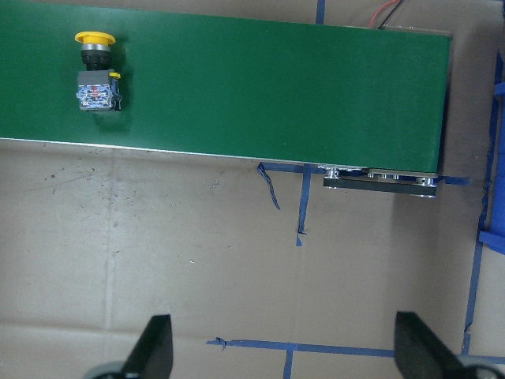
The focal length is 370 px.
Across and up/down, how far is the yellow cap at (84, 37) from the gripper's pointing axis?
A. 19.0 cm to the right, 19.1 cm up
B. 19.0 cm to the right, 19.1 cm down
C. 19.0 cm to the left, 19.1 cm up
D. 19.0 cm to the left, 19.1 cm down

C. 19.0 cm to the left, 19.1 cm up

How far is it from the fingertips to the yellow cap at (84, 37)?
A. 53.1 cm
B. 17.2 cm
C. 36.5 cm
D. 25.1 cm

C. 36.5 cm

